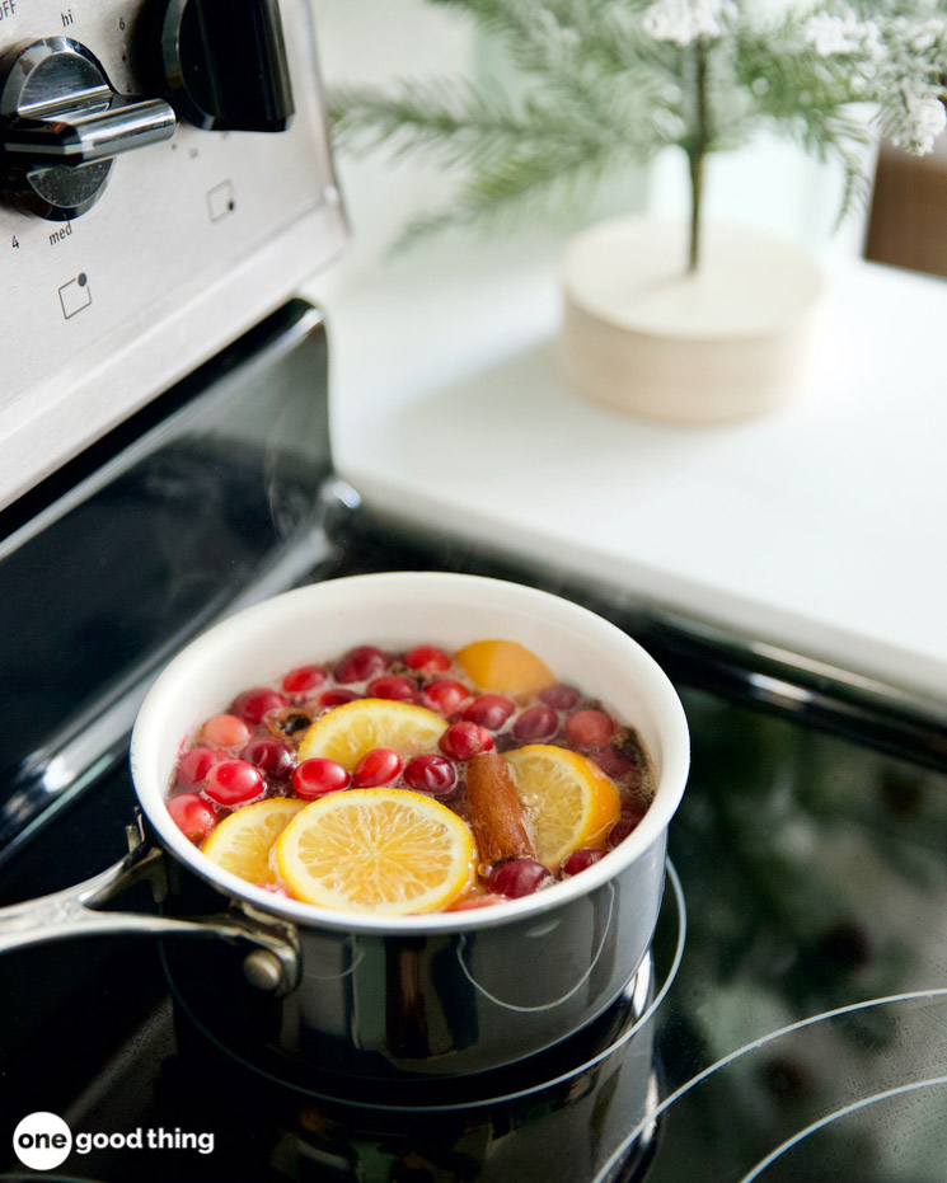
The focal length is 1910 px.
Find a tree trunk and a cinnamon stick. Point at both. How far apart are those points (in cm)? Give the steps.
Tree trunk: at (698, 154), depth ≈ 83.8 cm
Cinnamon stick: at (496, 810), depth ≈ 62.8 cm
Gap across the image ≈ 27.9 cm
Depth gap = 83.8 - 62.8 = 21.0 cm
Distance = √(gap across the image² + depth gap²) = √(27.9² + 21.0²) = 34.9 cm
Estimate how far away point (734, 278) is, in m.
0.876
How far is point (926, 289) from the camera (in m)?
0.967
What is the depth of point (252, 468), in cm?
75.7
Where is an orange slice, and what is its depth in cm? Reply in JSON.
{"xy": [378, 853], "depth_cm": 60.7}
